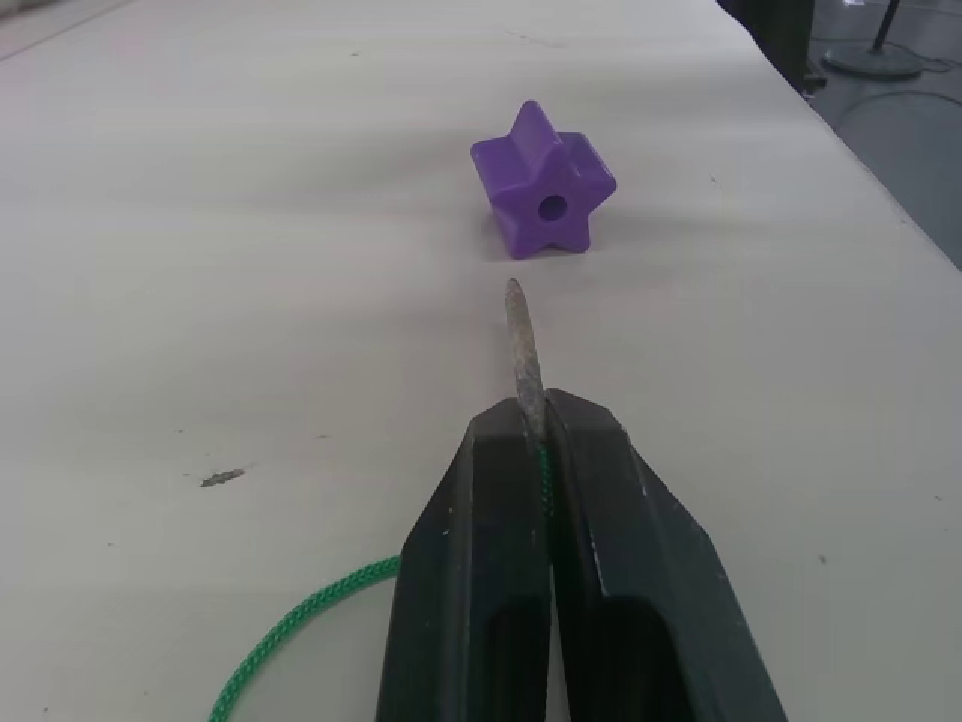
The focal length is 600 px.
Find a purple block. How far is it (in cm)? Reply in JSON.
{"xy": [541, 179], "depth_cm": 14.4}
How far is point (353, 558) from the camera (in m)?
0.098
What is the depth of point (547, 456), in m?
0.084
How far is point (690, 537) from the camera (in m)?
0.066
